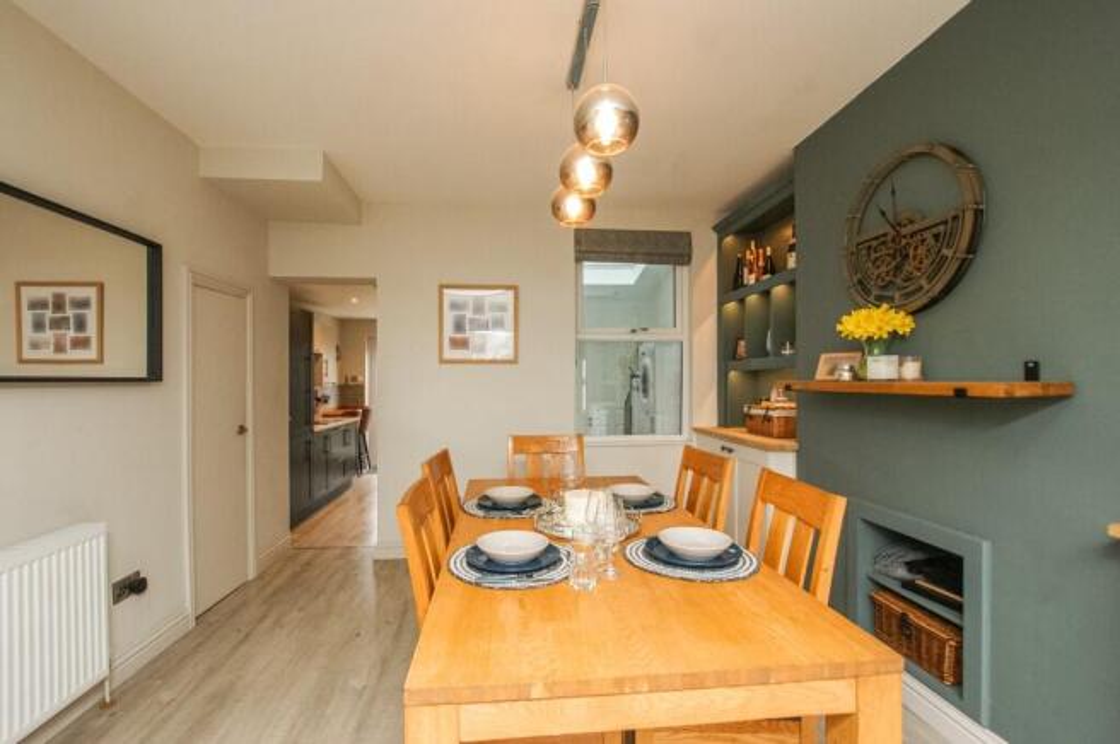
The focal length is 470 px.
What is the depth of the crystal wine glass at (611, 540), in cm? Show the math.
Edge pixels: (610, 491), (610, 580)
Actual span ≈ 24.8 cm
Span in the image = 580 - 491 = 89 px
Depth = focal length · actual span / span in the image = 470 · 24.8 / 89 = 131.0 cm
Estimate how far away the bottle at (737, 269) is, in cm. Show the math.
Edge pixels: (739, 253), (737, 289)
Actual span ≈ 26.4 cm
Span in the image = √((739 - 737)² + (289 - 253)²) = 36 px
Depth = focal length · actual span / span in the image = 470 · 26.4 / 36 = 344.7 cm
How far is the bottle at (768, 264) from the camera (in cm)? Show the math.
Edge pixels: (768, 245), (768, 277)
Actual span ≈ 22.1 cm
Span in the image = 277 - 245 = 32 px
Depth = focal length · actual span / span in the image = 470 · 22.1 / 32 = 324.6 cm
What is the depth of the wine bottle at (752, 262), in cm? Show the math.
Edge pixels: (753, 239), (752, 284)
Actual span ≈ 31.3 cm
Span in the image = √((753 - 752)² + (284 - 239)²) = 45 px
Depth = focal length · actual span / span in the image = 470 · 31.3 / 45 = 326.9 cm
